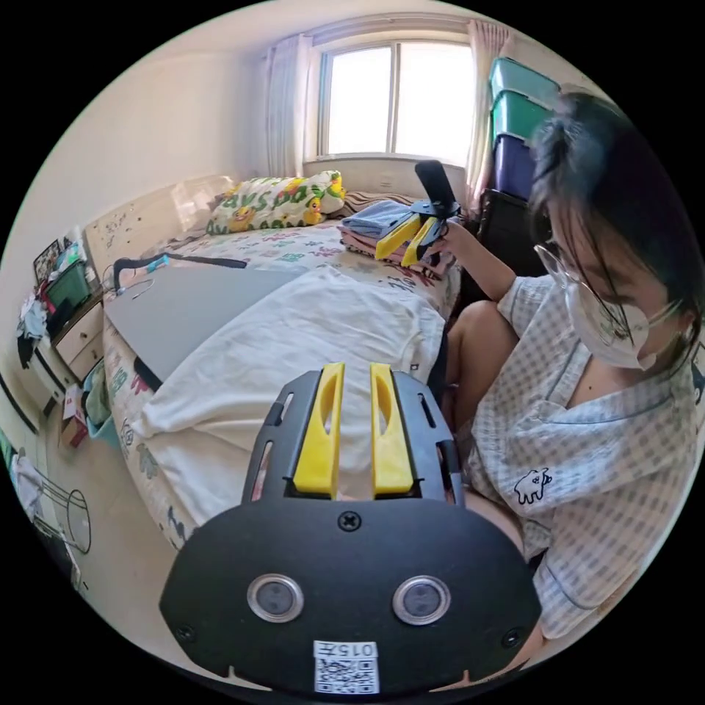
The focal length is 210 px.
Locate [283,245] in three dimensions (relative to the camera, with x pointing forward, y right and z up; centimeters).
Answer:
(103.5, -40.4, 64.5)

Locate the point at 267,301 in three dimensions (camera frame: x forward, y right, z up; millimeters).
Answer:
(483, -220, 145)

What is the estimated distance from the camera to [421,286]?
73.6cm

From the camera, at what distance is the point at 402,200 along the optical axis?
1.54 metres

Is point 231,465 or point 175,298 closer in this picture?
point 231,465

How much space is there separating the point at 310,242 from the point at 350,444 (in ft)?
3.69

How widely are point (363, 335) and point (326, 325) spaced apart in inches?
3.29

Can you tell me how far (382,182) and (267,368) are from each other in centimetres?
240.6

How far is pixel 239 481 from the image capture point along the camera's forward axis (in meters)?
0.23

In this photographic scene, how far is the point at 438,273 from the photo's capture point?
79.9 centimetres

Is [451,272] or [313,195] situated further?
[313,195]

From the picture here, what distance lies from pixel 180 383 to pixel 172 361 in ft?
0.50

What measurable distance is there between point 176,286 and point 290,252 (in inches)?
24.02

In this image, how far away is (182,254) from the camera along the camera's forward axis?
4.107 ft

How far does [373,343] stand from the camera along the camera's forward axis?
1.391 feet

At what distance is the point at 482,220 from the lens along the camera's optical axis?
1.02m

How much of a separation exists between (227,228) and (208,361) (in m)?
1.94

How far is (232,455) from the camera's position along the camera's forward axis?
0.25m

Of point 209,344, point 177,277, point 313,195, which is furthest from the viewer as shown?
point 313,195

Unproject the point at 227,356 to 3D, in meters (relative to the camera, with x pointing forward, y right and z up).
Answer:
(0.352, -0.245, 0.004)

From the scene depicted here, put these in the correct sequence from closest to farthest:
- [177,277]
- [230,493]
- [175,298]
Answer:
[230,493], [175,298], [177,277]

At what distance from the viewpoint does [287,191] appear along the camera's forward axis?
1.45 m

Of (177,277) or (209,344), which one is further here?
(177,277)
